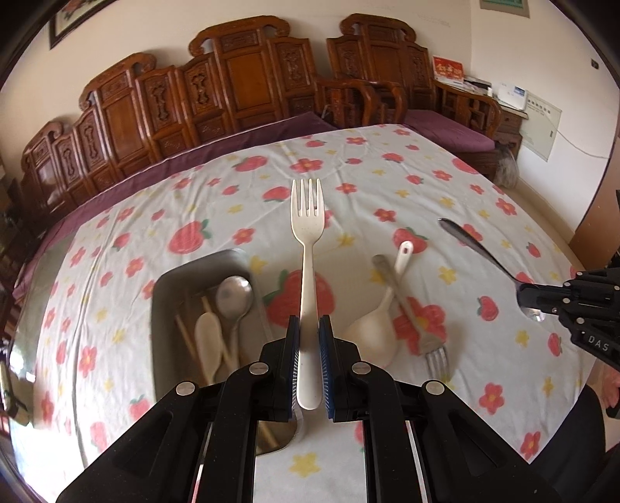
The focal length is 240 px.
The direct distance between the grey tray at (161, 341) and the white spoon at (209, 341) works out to 5 centimeters.
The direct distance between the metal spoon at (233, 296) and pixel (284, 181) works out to 27 centimeters.
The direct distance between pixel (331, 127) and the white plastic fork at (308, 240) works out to 94 centimeters.
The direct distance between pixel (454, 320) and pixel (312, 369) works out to 20 centimeters.
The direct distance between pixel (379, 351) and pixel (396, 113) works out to 83 centimeters.
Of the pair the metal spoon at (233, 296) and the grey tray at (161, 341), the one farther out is the metal spoon.
